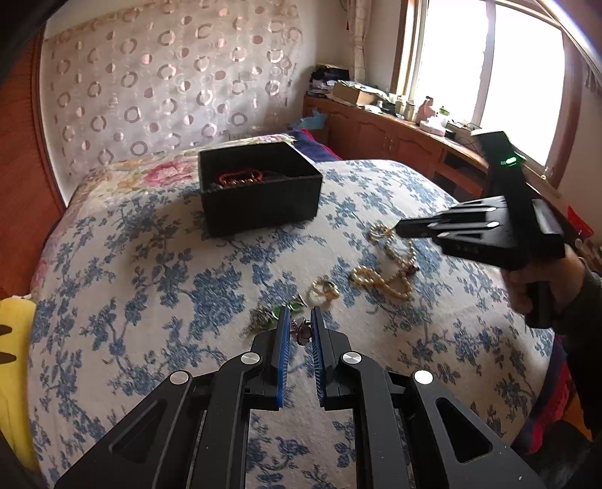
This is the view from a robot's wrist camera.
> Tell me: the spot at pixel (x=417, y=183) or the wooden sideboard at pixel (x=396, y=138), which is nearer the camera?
spot at pixel (x=417, y=183)
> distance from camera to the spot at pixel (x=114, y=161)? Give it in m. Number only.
1.40
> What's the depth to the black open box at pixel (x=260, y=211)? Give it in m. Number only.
0.24
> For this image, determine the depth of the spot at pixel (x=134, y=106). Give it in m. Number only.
1.21
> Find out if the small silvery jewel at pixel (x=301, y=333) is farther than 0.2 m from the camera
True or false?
False.
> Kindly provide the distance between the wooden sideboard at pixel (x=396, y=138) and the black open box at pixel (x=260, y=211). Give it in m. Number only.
1.45
